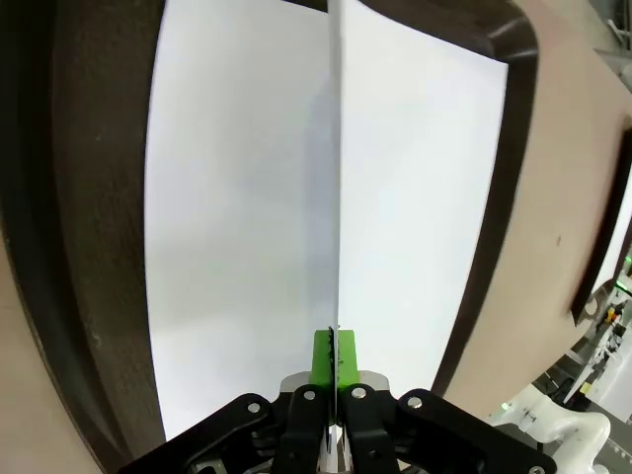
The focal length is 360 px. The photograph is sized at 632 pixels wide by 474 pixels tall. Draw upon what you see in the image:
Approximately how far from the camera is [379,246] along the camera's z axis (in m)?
0.202

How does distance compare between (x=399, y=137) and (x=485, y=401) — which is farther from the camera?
(x=485, y=401)

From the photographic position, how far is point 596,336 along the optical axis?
1.770 metres

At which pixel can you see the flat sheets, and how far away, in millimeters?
(236, 226), 160 millimeters

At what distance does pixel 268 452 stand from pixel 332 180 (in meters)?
0.126

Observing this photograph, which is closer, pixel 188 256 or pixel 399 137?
pixel 188 256

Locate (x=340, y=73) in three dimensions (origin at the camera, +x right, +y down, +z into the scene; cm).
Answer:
(1.1, -7.5, 15.0)

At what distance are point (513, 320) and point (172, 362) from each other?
393mm

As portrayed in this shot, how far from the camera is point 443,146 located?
0.654ft

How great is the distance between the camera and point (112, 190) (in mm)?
129

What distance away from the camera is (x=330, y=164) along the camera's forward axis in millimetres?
169

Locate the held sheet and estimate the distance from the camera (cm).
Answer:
(334, 197), 17.9 cm

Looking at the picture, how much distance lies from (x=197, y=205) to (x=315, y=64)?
0.262ft

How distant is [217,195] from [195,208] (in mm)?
12

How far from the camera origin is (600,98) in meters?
0.318

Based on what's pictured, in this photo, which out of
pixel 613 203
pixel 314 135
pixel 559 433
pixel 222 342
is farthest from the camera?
pixel 559 433

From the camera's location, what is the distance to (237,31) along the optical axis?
123 millimetres

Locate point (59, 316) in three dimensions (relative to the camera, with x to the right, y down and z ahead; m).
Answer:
(-0.113, 0.034, 0.127)

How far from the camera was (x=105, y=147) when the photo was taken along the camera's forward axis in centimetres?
12.1
